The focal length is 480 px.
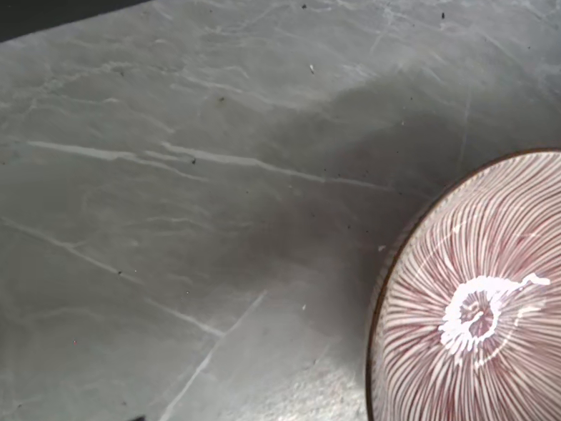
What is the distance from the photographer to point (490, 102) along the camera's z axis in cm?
18.7

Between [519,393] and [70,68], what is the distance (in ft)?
0.633

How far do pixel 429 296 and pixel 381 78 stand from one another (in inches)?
3.17

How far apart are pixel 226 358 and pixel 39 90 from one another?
0.347 feet

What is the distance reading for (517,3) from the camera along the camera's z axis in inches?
7.31

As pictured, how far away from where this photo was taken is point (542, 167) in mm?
130

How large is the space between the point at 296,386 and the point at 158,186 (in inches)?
3.34

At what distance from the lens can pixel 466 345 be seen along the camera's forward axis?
177 mm

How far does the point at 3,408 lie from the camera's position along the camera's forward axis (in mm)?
179

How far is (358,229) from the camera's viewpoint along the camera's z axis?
0.606ft

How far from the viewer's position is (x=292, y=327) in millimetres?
185

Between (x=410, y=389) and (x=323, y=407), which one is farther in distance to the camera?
(x=323, y=407)

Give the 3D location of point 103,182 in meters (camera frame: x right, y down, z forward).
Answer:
(-0.057, -0.010, 0.177)

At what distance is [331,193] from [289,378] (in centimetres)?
6.6

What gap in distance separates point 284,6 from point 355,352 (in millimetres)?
126

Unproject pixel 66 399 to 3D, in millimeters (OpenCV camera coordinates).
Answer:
(-68, 58, 180)

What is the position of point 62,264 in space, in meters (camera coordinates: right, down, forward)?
(-0.069, 0.016, 0.178)

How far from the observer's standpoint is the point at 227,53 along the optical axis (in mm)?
178

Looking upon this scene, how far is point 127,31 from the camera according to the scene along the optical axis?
175mm
